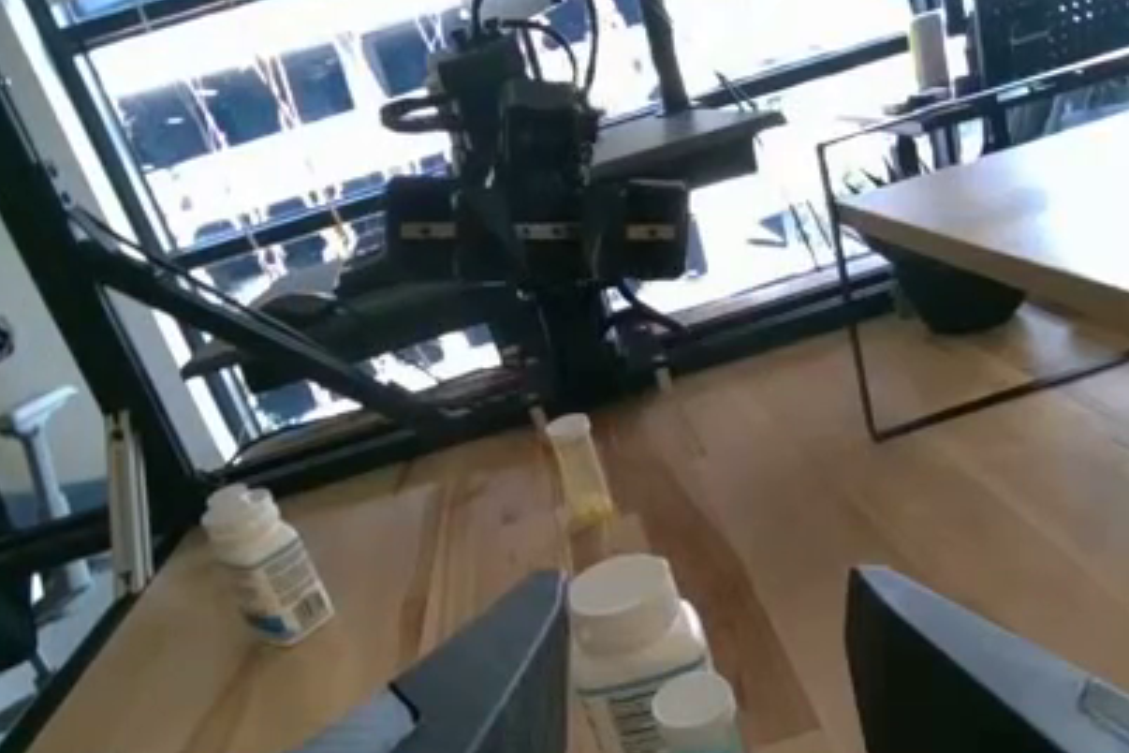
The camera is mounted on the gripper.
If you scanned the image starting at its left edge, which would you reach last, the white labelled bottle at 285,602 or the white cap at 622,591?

the white cap

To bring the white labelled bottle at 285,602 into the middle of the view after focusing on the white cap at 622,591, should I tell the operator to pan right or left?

left

